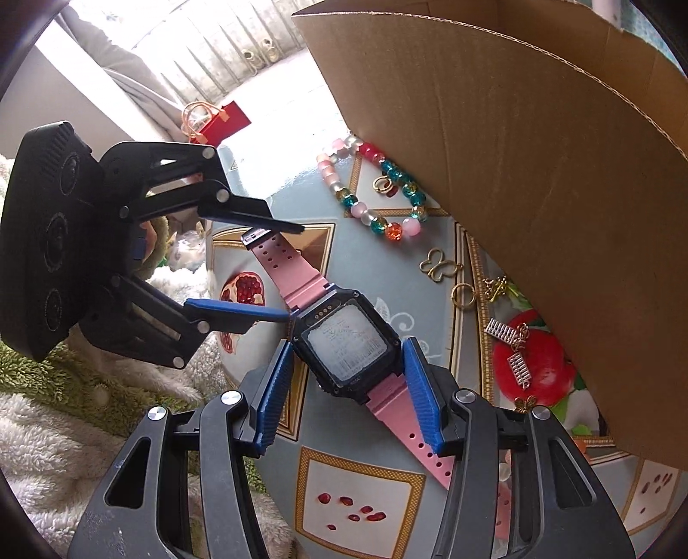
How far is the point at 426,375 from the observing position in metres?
0.089

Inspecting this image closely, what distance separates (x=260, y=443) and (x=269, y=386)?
0.083 ft

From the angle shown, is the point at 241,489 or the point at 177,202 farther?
the point at 177,202

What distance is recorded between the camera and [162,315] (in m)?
0.106

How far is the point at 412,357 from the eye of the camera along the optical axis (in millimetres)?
103

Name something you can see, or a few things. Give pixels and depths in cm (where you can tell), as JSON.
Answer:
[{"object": "cardboard box", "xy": [538, 150]}, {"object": "gold ring", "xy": [463, 296]}, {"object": "beaded bracelet", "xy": [373, 202]}, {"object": "table", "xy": [357, 503]}, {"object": "pink watch", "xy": [344, 340], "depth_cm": 11.6}, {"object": "butterfly charm", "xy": [438, 266]}]

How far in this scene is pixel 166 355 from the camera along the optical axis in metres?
0.108

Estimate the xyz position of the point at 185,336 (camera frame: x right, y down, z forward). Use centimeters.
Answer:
(-8.4, 2.7, 11.4)

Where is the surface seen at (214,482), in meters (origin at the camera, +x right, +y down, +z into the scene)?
(-0.031, 0.045, 0.041)

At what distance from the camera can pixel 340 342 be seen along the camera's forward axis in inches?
4.54

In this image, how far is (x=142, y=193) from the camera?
9.7cm

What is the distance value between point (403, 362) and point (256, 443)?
0.071 m

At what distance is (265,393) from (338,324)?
0.166ft

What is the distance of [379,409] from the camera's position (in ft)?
0.363

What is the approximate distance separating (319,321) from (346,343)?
1.6 centimetres

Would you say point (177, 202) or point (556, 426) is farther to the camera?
point (177, 202)

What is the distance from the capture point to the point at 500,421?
0.063 meters
